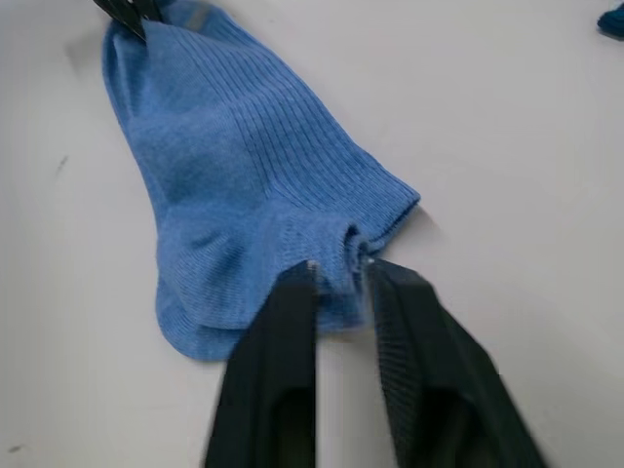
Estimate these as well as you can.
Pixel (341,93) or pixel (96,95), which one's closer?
pixel (341,93)

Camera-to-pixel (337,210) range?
around 0.144 m

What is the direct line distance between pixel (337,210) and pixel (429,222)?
around 0.034 m

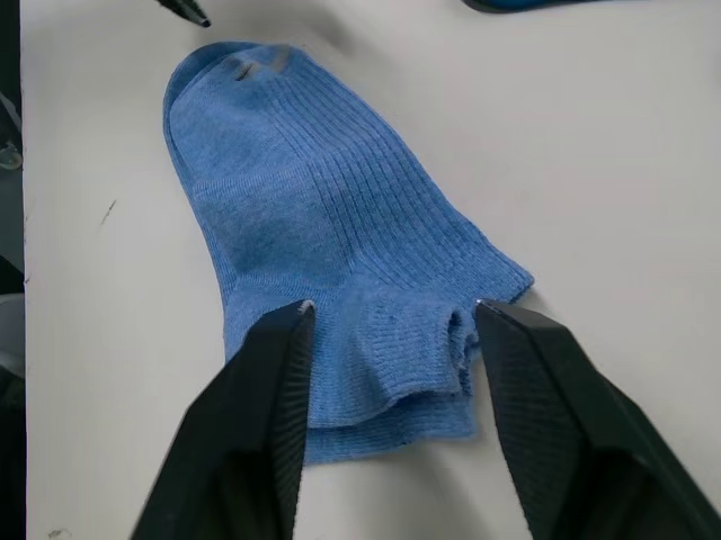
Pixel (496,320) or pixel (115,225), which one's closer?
pixel (496,320)

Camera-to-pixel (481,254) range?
around 0.131 m

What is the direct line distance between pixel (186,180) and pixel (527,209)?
around 0.142 m

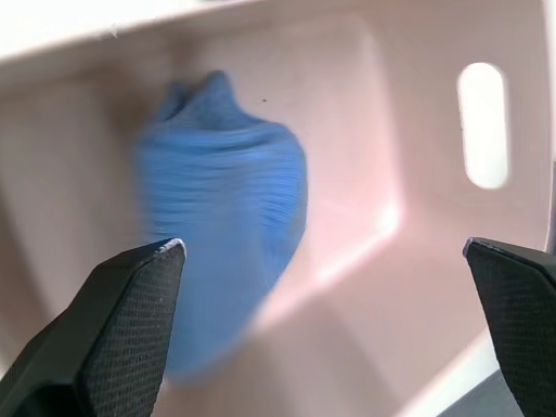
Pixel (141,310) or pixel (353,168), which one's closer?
pixel (141,310)

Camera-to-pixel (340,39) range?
around 0.226 m

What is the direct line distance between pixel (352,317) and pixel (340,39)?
around 0.152 m

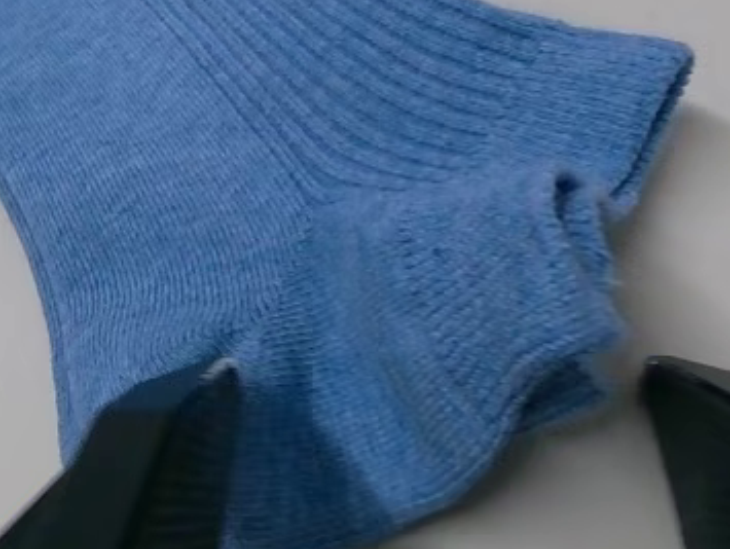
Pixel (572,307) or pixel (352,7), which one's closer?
pixel (572,307)

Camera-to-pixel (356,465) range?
around 0.106 m

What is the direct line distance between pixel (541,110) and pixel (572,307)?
around 0.039 m

